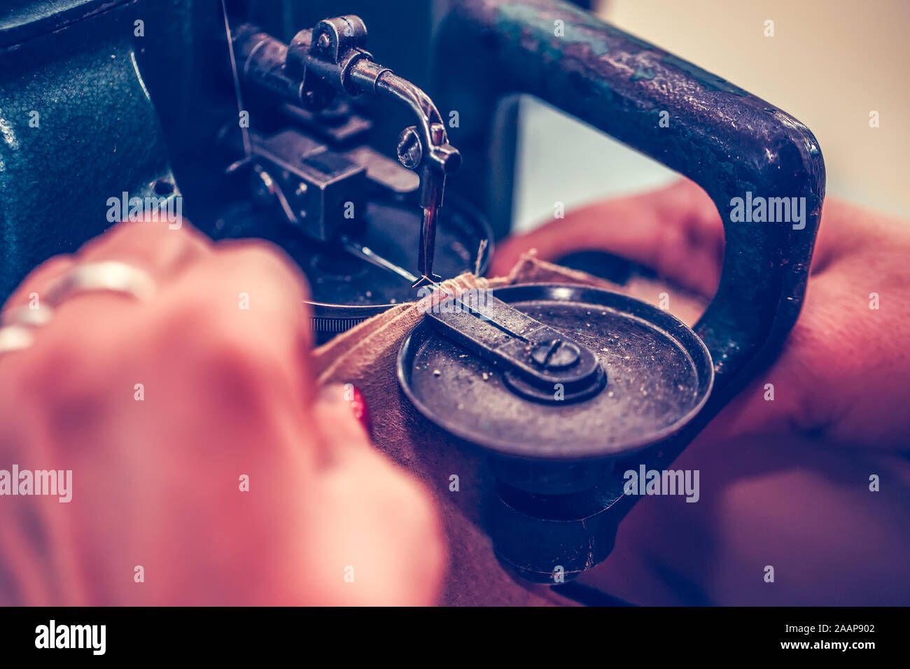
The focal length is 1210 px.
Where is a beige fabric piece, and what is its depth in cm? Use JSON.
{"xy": [434, 446], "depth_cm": 22.7}
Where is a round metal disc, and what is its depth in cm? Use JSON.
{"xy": [567, 429], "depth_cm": 19.1}
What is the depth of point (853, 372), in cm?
25.0
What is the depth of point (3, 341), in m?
0.177
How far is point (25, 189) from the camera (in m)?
0.220
